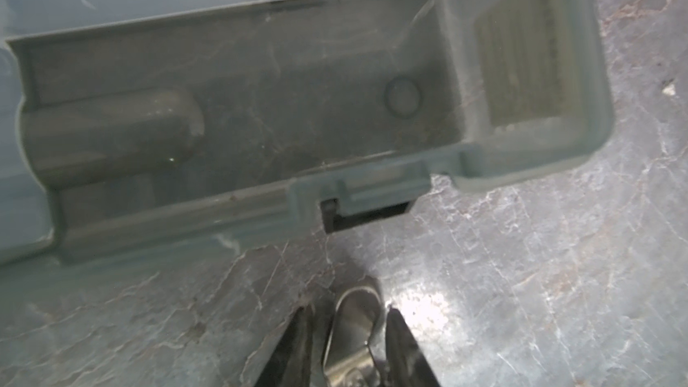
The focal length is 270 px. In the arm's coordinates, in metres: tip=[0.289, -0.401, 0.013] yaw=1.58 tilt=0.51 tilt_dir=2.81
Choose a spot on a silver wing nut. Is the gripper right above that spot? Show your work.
Silver wing nut: pixel (353, 330)
Where the gripper would land: (343, 319)
Gap right in the image ~ 0.002 m
Gap up in the image ~ 0.000 m
Image right, in the arm's axes = (cos(yaw), sin(yaw)) = (cos(1.58), sin(1.58)) = (-0.009, 1.000)
Image up, in the arm's axes = (-sin(yaw), cos(yaw)) = (-1.000, -0.009)
Move = gap right * image right + gap up * image up = 0.002 * (-0.009, 1.000) + 0.000 * (-1.000, -0.009) = (0.000, 0.002) m
Target = tip + move = (0.289, -0.401) + (0.000, 0.002) = (0.289, -0.399) m
Length of the move = sqrt(0.000**2 + 0.002**2) = 0.002 m
Lined up (within 0.02 m)? 0.002 < 0.02, so yes
